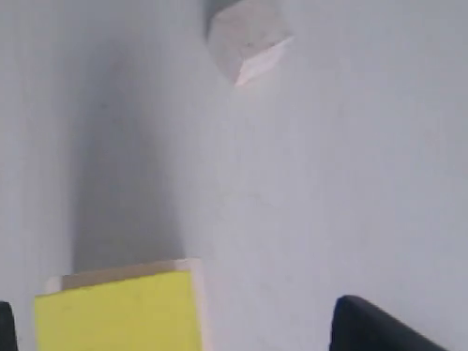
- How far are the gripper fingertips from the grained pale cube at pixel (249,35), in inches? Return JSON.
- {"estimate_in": 9.8}
